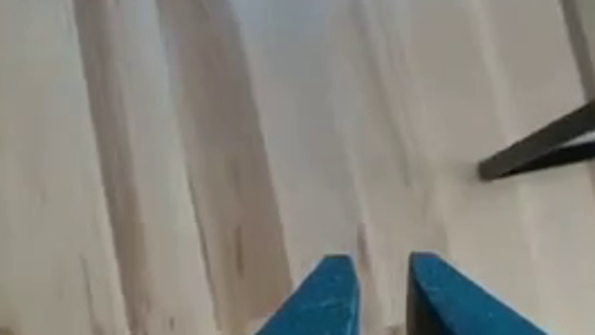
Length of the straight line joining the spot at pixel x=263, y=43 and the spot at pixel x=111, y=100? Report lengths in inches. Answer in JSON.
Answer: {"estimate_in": 3.5}
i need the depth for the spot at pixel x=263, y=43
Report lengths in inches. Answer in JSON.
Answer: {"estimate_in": 16.1}
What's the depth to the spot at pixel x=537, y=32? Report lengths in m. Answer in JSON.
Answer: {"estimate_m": 0.423}
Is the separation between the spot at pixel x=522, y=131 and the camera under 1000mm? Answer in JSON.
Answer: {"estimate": true}
